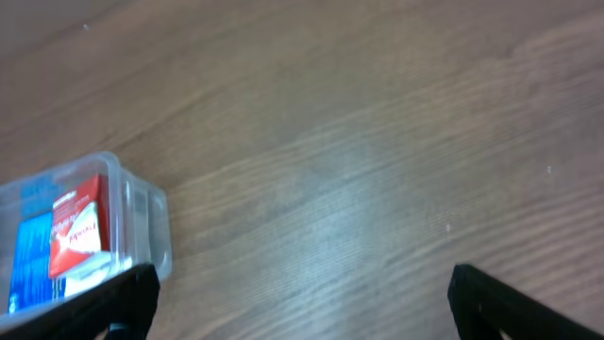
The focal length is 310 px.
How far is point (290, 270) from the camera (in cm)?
32.2
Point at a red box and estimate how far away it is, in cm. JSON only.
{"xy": [80, 254], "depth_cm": 29.4}
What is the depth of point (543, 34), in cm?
34.8
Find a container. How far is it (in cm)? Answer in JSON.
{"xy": [139, 221], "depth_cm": 30.6}
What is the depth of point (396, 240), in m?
0.310
